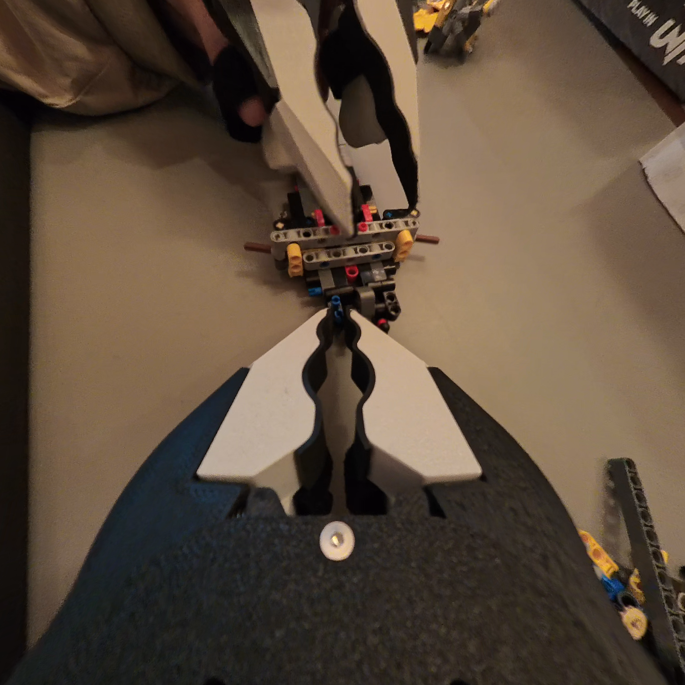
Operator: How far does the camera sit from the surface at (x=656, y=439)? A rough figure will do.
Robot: 0.17 m
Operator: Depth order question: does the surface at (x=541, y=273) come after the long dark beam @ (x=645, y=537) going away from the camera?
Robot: yes
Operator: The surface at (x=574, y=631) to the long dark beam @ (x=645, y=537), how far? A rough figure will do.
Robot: 0.15 m
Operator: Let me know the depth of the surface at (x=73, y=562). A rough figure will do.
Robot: 0.13 m
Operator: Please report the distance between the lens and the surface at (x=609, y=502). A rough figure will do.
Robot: 0.15 m
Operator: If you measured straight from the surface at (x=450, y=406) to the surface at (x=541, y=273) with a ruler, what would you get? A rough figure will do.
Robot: 0.17 m
